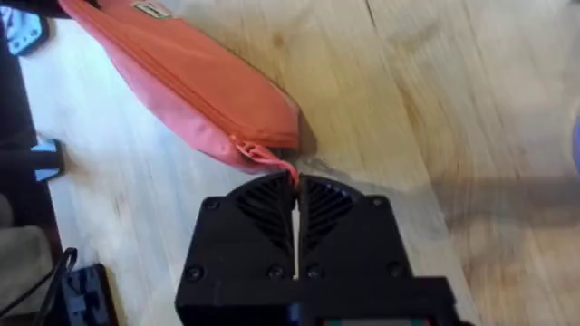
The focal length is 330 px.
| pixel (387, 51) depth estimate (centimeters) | 27.3 |
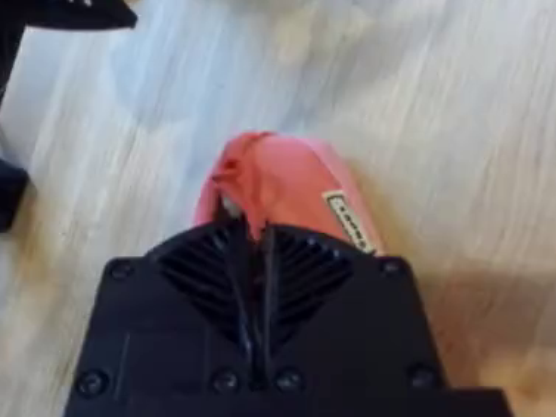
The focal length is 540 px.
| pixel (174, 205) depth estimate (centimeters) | 32.7 |
